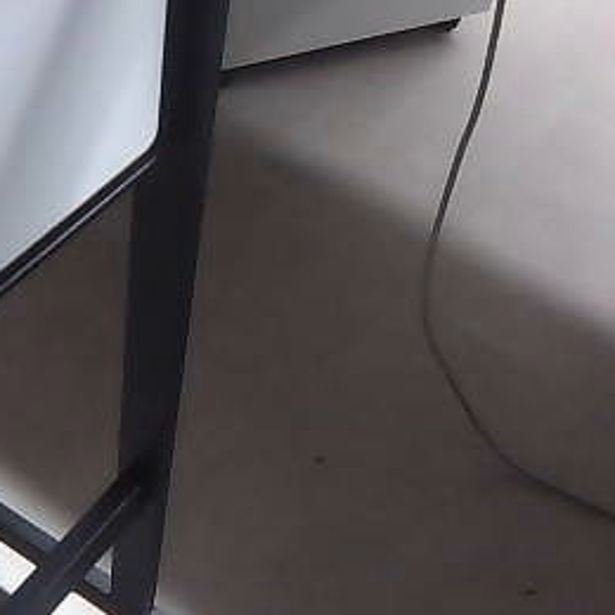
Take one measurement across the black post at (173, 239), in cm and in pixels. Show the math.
Physical size ≈ 4.3 cm
Edges: (130, 234), (198, 242)
Apparent size = √((198 − 130)² + (242 − 234)²) = 68 px
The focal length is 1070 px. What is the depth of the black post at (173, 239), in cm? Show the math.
Distance from the camera = focal length × physical size ÷ apparent size = 1070 × 4.3 ÷ 68 = 67.7 cm
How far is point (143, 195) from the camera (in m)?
0.638
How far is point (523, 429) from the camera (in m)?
1.357
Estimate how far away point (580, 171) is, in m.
1.663
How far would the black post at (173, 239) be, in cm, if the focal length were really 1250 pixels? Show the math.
Distance from the camera = focal length × physical size ÷ apparent size = 1250 × 4.3 ÷ 68 = 79.0 cm
